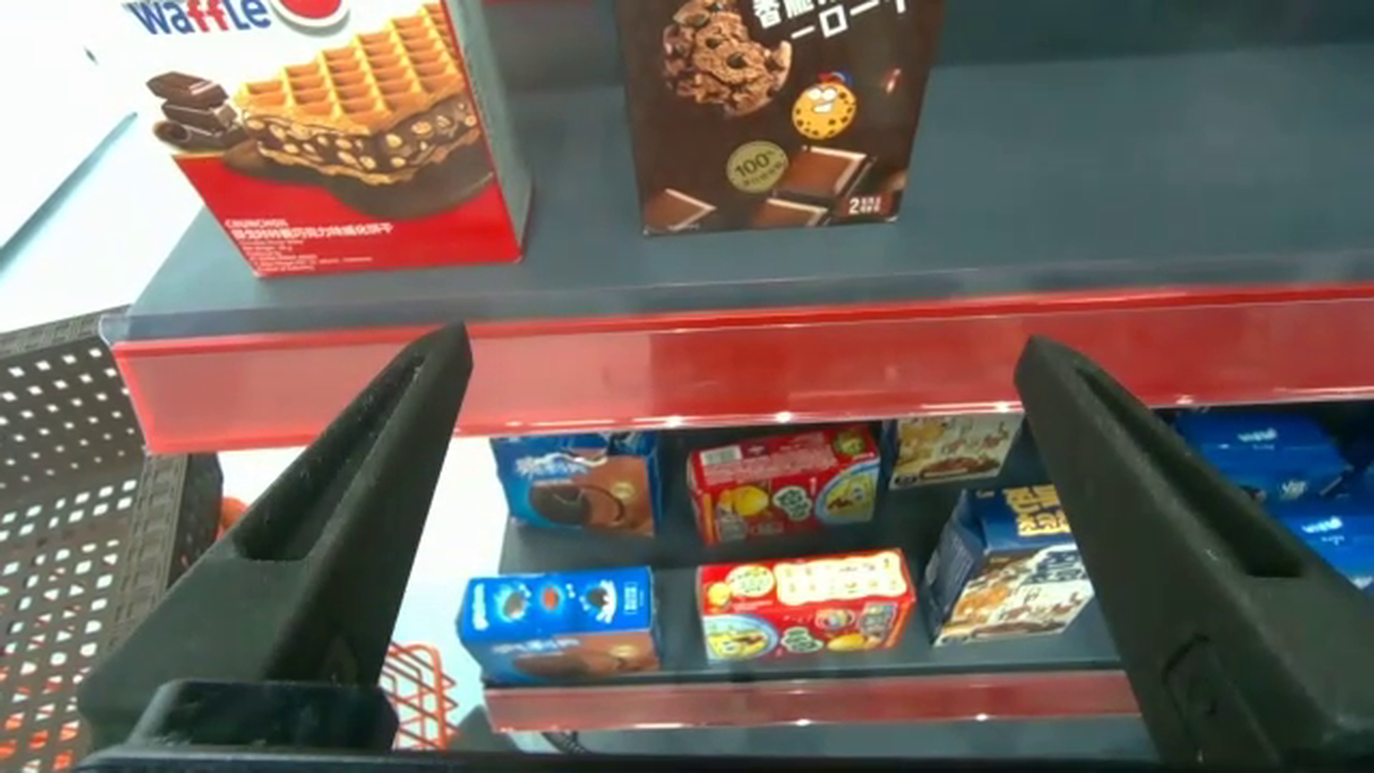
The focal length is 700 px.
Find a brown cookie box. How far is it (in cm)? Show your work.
Pixel: (698, 117)
Endpoints: (630, 117), (917, 117)
Span in the image = 917 - 630 = 287 px
Real span ≈ 8.7 cm
Distance = focal length * real span / span in the image = 700 * 8.7 / 287 = 21.2 cm
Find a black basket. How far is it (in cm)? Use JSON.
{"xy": [108, 507], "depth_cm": 34.1}
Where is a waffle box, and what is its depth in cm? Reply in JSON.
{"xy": [323, 104], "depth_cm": 19.6}
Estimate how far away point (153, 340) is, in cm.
23.4
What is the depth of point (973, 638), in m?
0.537
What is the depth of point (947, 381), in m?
0.232
